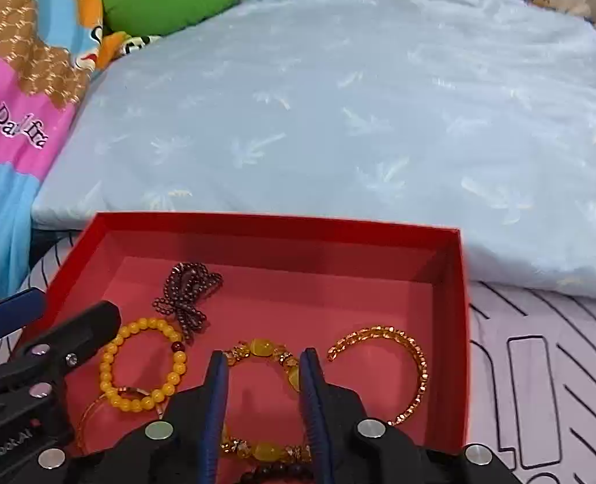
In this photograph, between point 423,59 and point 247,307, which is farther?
point 423,59

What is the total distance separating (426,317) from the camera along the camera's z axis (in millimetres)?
193

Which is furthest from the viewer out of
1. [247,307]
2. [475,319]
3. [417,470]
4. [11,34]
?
[11,34]

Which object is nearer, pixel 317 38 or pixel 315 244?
pixel 315 244

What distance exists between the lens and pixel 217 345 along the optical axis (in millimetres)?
200

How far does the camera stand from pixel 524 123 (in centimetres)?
26.3

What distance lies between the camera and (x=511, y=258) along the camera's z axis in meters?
0.179

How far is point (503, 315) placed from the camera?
186mm

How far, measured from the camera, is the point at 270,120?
0.298 m

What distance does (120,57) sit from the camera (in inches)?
23.43

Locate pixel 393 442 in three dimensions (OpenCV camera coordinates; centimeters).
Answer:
(2.3, 4.4, 7.0)

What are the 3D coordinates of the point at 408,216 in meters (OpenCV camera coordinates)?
(0.067, -0.016, 0.208)

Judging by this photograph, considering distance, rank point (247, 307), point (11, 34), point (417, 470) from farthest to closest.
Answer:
point (11, 34), point (247, 307), point (417, 470)

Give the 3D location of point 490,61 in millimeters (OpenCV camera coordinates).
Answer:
(246, -230, 360)

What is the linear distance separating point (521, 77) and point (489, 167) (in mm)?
219

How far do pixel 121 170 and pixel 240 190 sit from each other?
12.3 centimetres

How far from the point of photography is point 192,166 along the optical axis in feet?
0.875

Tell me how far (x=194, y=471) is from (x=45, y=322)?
0.607 feet

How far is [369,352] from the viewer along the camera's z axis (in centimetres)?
18.5

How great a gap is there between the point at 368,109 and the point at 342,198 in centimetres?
11.6

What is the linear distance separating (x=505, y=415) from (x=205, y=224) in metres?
0.205

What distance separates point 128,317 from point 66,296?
0.154 feet

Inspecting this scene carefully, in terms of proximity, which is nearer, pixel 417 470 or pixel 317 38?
pixel 417 470
